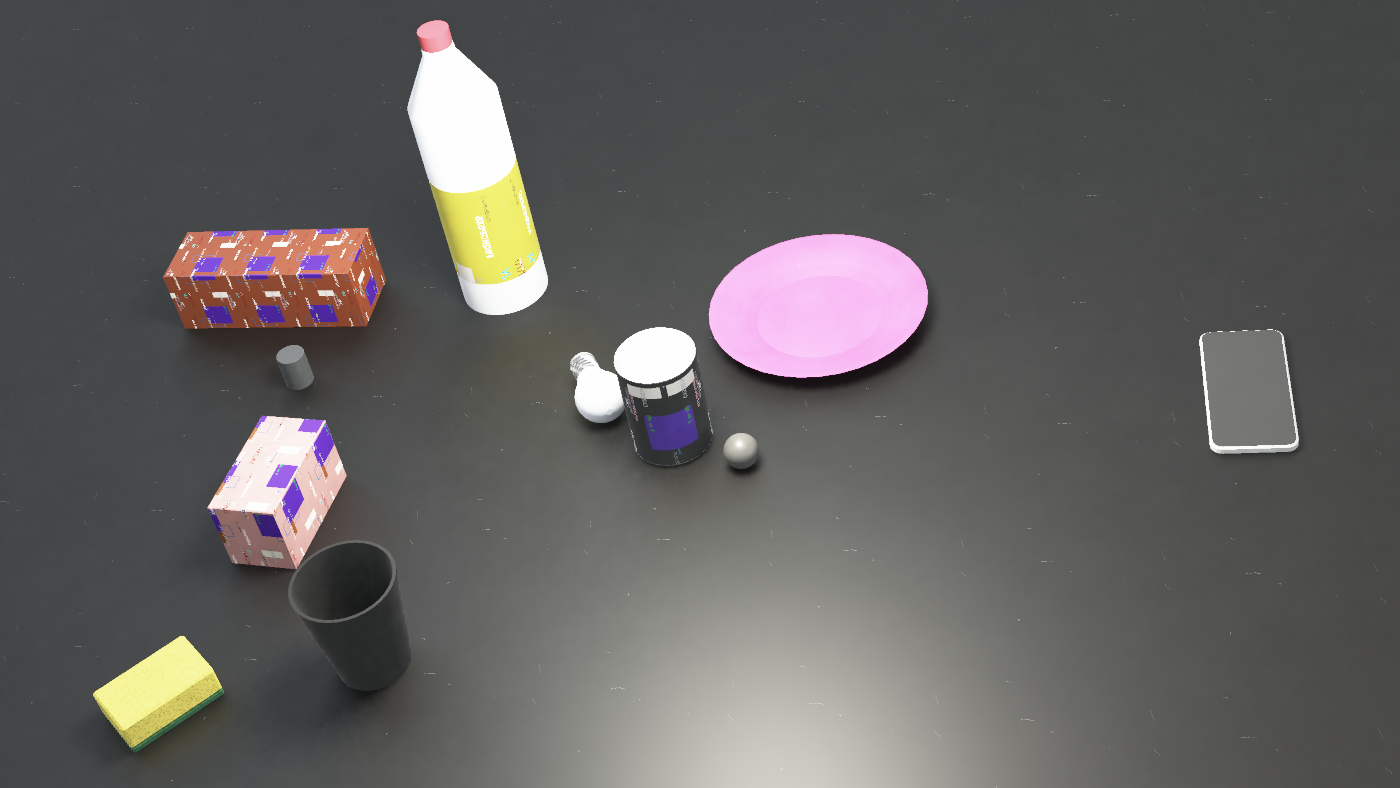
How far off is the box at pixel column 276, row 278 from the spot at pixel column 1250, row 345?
95 centimetres
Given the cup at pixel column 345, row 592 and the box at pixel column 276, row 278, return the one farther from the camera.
the box
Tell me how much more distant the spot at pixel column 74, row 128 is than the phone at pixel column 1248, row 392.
65 centimetres
